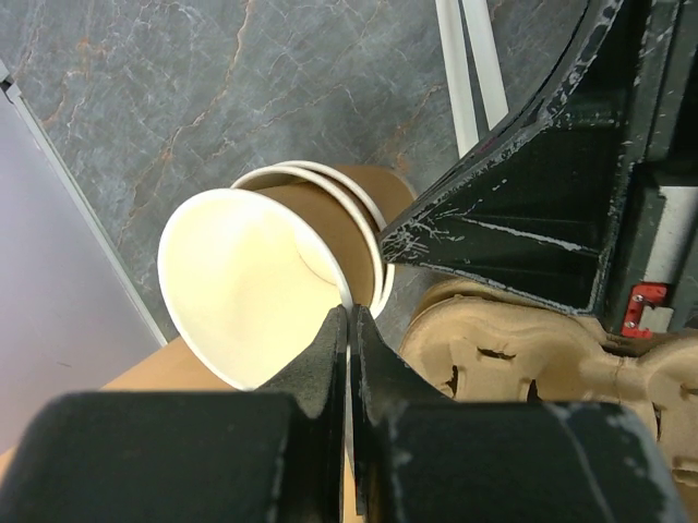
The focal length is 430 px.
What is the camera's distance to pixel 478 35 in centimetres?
23.1

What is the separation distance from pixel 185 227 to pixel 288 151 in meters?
0.14

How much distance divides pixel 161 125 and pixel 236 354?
21.6cm

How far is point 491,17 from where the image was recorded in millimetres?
229

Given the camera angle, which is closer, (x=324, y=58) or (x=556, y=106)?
(x=556, y=106)

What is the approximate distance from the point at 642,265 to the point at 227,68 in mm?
274

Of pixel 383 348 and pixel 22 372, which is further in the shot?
pixel 22 372

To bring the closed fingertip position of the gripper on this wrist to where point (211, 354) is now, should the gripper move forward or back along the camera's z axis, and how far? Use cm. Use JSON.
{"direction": "forward", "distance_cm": 3.6}

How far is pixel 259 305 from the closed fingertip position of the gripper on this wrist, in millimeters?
66

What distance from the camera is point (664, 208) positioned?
10.1 cm

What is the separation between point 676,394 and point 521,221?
0.581ft

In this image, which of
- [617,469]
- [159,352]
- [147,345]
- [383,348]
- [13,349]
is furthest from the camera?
[147,345]

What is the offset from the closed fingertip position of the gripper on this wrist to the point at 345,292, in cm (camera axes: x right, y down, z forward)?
(-0.2, -0.9, -0.7)

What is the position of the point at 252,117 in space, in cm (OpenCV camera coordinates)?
(-7.1, -10.1, 29.3)

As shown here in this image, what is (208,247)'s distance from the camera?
0.18 meters

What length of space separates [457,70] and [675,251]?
0.17 meters

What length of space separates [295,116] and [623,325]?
0.23 metres

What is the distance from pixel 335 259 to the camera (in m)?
0.14

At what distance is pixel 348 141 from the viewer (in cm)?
27.7

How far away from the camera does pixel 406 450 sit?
0.03 metres

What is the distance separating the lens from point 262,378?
18.5 centimetres

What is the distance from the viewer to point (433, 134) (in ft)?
0.85

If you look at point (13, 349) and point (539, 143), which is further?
point (13, 349)

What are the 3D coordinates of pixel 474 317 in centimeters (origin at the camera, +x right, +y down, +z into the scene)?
(6.3, 2.9, 22.3)

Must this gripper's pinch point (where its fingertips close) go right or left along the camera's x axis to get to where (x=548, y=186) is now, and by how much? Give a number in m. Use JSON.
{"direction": "right", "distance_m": 0.059}

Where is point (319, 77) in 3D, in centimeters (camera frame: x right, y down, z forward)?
(-2.3, -11.7, 27.0)

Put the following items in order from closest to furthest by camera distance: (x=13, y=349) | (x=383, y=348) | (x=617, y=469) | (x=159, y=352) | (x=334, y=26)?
(x=617, y=469)
(x=383, y=348)
(x=334, y=26)
(x=159, y=352)
(x=13, y=349)
